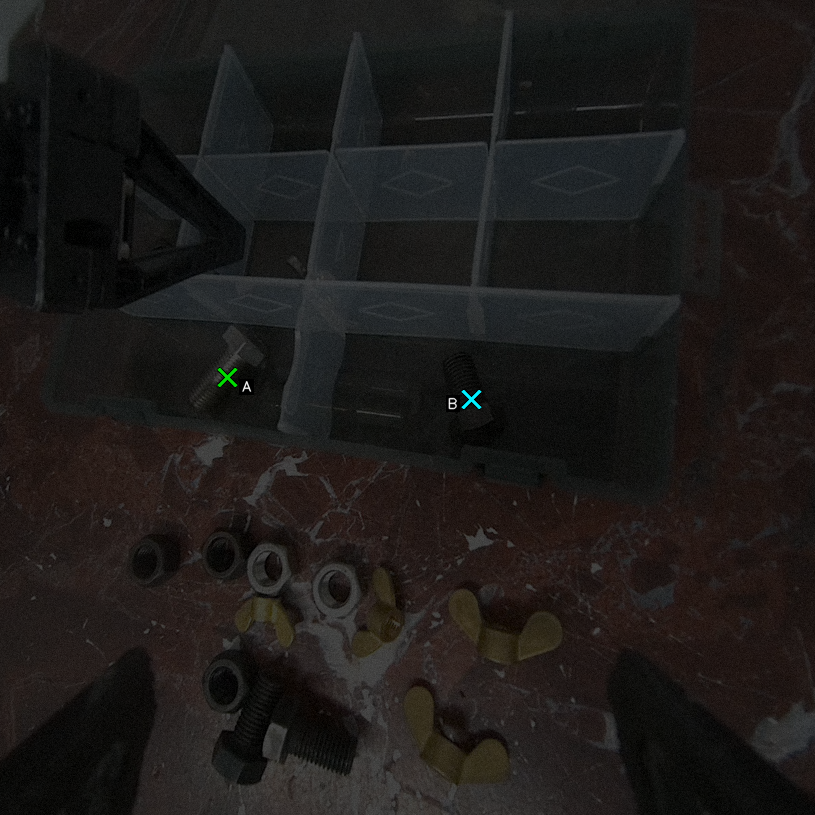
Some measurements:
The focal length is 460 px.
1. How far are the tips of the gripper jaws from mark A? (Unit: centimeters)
19.4 centimetres, roughly.
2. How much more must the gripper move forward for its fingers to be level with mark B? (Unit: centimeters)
Roughly 13.2 centimetres ahead of the tips.
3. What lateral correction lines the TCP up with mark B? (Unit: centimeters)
Around 4.7 centimetres right.
